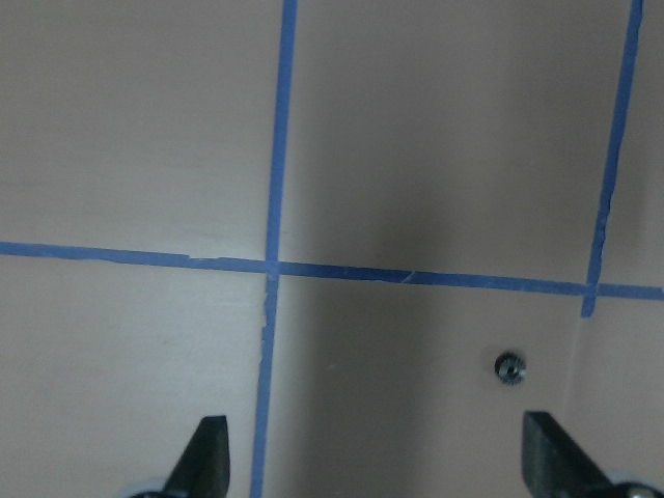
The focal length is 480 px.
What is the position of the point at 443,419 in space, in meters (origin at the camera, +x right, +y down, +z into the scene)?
(0.088, 0.141, 0.395)

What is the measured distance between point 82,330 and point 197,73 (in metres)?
0.221

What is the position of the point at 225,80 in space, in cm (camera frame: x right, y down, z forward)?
(-8.2, -12.5, 35.6)

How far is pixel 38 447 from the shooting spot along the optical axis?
0.399 metres

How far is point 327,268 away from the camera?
0.380 metres

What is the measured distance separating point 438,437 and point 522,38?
320mm

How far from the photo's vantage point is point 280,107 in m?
0.360

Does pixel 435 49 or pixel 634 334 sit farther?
pixel 634 334

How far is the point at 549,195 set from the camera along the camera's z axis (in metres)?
0.370

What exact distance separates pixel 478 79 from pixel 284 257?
200mm

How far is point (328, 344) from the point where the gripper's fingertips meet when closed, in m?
0.230

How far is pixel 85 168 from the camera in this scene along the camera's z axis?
1.210 feet

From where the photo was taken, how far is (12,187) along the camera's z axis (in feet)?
1.224

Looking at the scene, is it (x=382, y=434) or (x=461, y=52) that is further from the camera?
(x=382, y=434)

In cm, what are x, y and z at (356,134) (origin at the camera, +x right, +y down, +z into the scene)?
(1.5, -8.7, 36.6)

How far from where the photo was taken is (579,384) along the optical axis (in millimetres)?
388

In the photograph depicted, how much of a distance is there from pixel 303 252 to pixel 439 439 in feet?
0.631

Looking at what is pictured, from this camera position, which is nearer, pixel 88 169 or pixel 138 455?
pixel 88 169

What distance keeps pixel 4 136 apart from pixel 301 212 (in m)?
0.236

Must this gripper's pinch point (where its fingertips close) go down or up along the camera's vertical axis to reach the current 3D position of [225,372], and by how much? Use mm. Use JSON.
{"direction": "down", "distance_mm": 41}

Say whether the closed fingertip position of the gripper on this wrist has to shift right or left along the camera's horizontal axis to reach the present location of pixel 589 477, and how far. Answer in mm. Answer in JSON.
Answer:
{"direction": "right", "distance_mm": 46}

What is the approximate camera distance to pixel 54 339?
38.4cm

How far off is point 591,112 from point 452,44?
0.117 metres

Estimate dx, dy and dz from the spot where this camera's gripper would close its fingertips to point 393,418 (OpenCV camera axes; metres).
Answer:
(0.035, 0.082, 0.236)

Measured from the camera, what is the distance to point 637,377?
1.264ft
